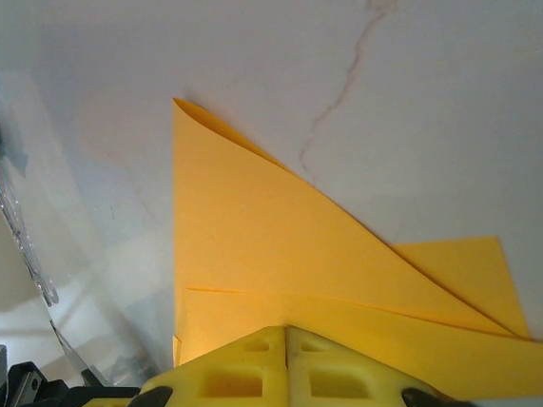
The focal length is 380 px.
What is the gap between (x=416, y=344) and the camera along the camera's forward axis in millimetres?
63

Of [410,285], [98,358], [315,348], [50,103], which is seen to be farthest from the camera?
[98,358]

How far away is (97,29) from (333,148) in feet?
0.292

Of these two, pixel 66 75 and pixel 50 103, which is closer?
pixel 66 75

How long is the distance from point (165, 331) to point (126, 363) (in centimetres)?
13.5

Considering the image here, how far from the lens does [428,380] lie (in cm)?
6.4

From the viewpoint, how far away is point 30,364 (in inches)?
8.56

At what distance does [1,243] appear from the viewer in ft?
2.035

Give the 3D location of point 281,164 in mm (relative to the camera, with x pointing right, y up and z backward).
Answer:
(2, 8, -73)

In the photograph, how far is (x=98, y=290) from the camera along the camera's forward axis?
0.252m

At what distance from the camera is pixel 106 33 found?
108 millimetres

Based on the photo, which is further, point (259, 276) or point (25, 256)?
point (25, 256)

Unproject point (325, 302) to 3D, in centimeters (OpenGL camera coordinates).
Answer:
(1.1, -2.1, -7.7)

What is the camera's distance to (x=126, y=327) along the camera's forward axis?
0.232 meters

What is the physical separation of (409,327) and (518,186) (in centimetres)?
3.1

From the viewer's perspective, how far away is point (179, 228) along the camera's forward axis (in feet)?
0.374

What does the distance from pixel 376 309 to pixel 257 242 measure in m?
0.032

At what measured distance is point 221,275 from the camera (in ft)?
0.347

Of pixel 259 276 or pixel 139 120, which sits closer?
pixel 259 276

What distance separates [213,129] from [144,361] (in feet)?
0.648

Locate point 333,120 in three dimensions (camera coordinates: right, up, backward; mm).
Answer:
(10, 13, -60)

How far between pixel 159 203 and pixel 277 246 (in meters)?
0.057

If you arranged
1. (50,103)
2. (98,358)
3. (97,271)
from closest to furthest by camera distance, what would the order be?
(50,103), (97,271), (98,358)
